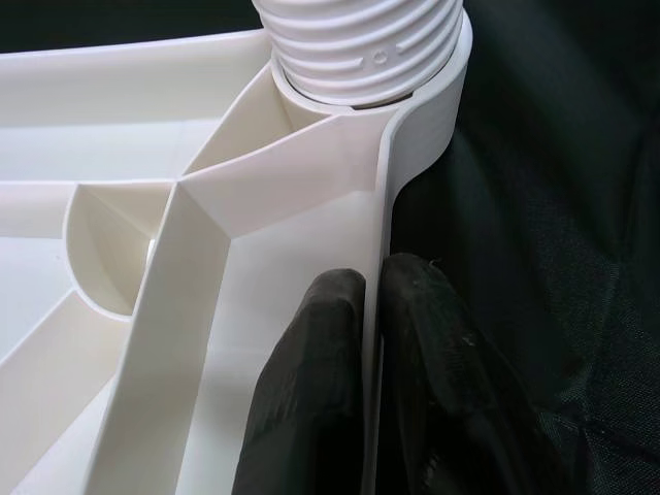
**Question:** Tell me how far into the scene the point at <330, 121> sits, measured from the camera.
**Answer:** Relative to the camera, the point at <330, 121> sits at a depth of 10.9 centimeters.

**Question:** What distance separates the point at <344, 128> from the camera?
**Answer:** The camera sees the point at <344, 128> at a depth of 11.1 centimeters.

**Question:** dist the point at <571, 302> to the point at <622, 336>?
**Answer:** As the crow flies, the point at <571, 302> to the point at <622, 336> is 1.4 centimeters.

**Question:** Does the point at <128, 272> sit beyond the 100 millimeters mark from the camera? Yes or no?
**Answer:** yes

